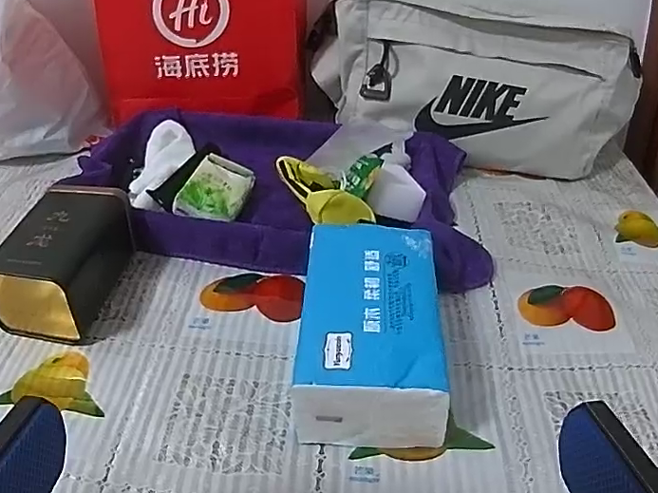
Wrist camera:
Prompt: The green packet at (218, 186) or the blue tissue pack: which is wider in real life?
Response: the blue tissue pack

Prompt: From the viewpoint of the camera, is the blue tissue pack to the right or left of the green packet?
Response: right

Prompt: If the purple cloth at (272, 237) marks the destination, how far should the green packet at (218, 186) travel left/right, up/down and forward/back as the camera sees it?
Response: right 5.2 cm; down 4.6 cm; back 6.1 cm

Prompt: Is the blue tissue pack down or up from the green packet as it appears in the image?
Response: down

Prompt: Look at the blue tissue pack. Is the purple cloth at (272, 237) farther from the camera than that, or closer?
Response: farther

